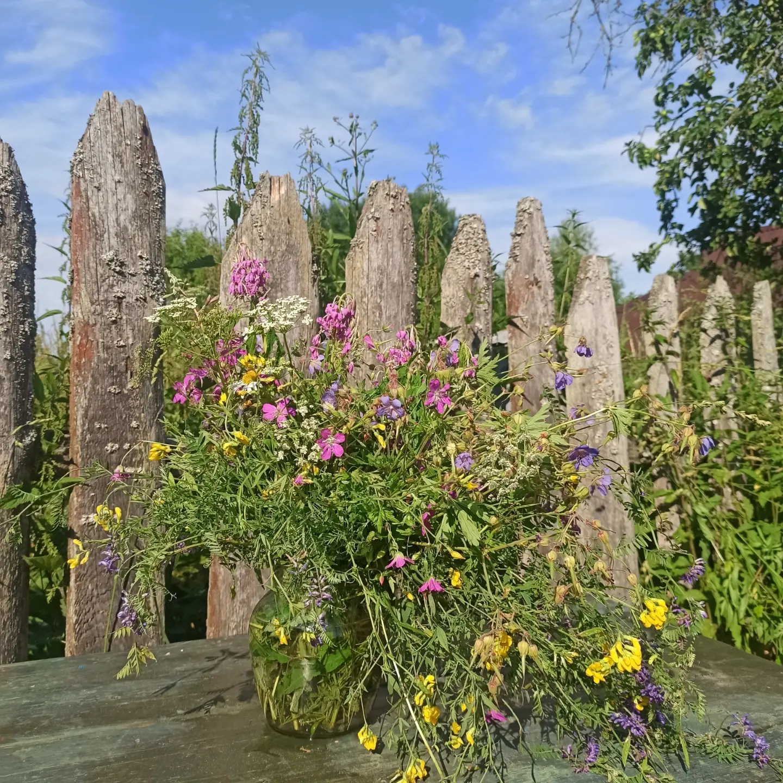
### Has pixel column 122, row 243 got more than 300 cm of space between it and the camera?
no

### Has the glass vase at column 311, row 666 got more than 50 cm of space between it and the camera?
yes

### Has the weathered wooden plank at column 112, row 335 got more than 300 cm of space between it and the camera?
no

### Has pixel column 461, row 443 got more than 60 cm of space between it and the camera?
yes

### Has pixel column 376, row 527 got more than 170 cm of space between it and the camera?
no

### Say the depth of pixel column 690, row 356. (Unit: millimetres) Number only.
1796

